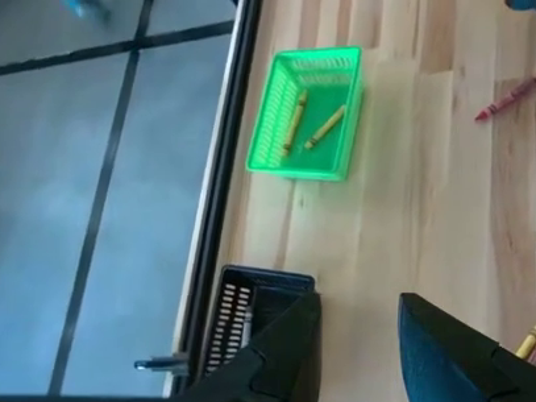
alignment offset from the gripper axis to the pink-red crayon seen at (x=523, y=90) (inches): right by 7.7, then up by 2.0
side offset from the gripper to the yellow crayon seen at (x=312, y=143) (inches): left by 1.1
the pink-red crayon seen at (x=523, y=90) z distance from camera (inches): 17.4
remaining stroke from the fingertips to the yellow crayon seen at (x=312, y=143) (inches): 16.9
